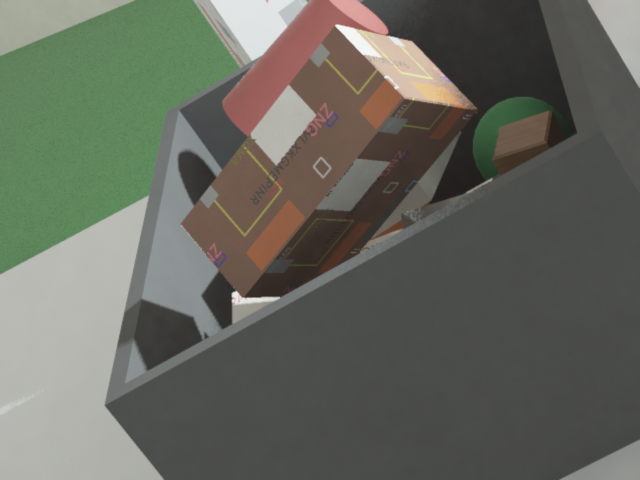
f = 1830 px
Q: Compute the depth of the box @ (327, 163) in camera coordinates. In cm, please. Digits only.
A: 98.3
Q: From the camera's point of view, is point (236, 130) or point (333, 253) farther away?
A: point (236, 130)
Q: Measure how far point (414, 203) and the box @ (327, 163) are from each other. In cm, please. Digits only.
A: 14.5
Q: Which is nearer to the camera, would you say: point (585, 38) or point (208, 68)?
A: point (585, 38)
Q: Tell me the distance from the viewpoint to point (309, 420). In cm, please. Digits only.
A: 97.8
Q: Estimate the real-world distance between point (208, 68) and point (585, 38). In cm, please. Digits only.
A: 310.9
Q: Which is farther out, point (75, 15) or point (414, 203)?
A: point (75, 15)
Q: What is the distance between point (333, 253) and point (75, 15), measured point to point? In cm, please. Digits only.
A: 428.9
